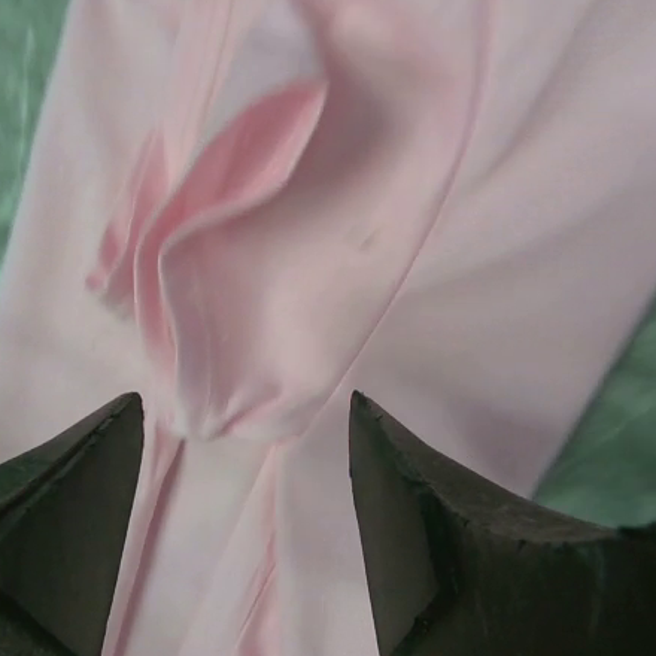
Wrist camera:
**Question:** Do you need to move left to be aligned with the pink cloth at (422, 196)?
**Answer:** no

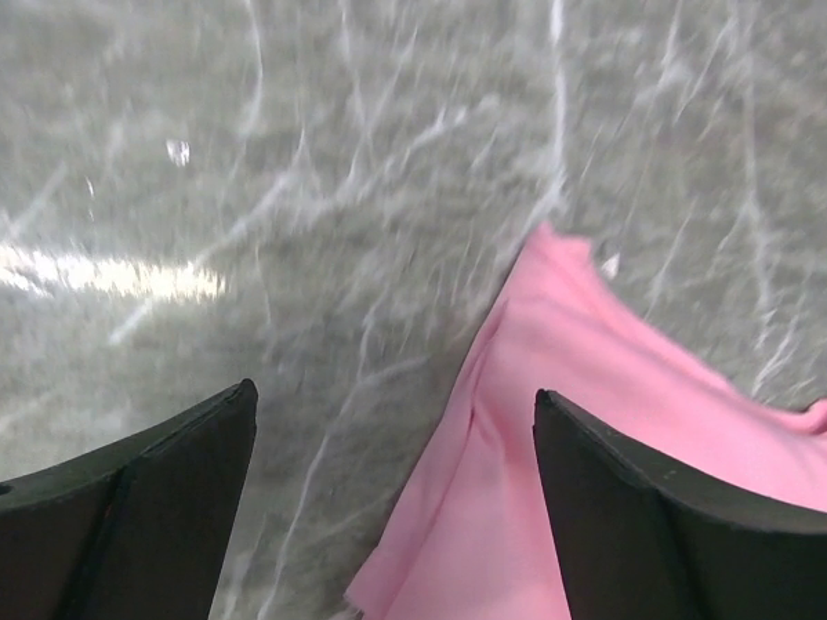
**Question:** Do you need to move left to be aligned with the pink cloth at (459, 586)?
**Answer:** no

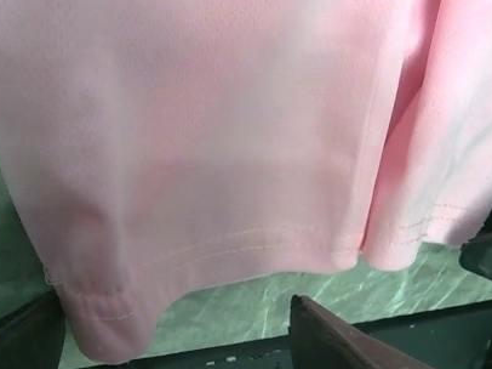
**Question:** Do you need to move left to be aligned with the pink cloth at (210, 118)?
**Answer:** no

